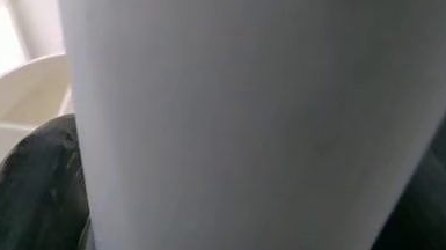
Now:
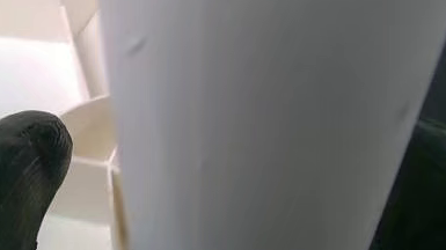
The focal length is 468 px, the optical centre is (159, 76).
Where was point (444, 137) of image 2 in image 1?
on the gripper
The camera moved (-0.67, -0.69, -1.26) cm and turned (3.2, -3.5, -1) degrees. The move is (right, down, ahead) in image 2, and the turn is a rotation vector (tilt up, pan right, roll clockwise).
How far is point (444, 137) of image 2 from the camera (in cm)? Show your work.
In image 1: it moves with the camera, so can't triangulate
Estimated depth ≈ 7.4 cm
